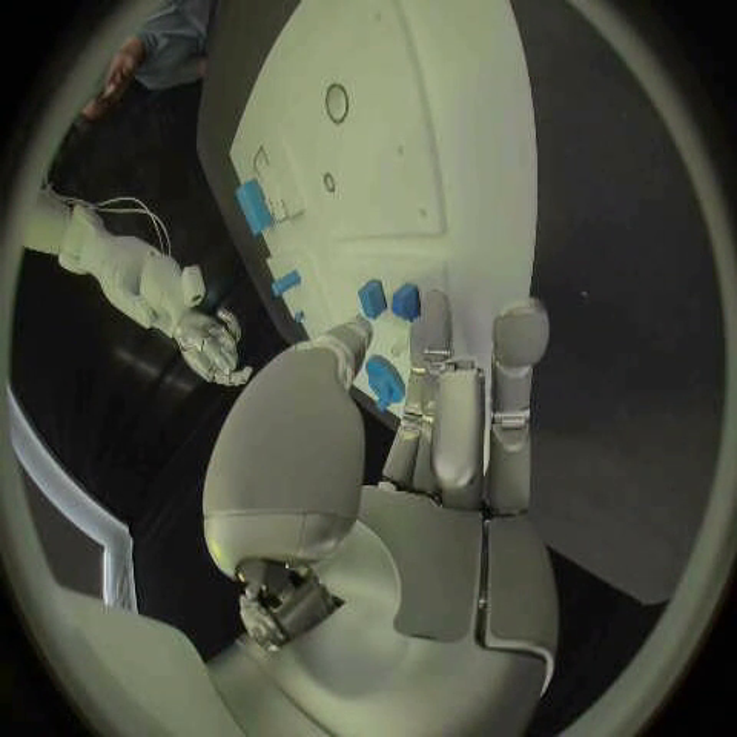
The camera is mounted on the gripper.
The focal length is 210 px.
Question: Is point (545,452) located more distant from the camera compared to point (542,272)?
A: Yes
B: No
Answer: A

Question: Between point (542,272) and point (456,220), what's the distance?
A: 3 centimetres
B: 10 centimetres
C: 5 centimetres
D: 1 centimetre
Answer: C

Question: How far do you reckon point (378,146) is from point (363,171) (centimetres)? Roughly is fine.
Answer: 2 centimetres

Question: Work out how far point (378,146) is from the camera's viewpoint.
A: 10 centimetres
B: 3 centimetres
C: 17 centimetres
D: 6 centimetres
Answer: A

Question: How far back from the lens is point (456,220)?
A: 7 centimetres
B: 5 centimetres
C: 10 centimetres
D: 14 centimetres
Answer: C

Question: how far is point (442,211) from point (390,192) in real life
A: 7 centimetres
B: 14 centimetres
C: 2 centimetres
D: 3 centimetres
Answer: D

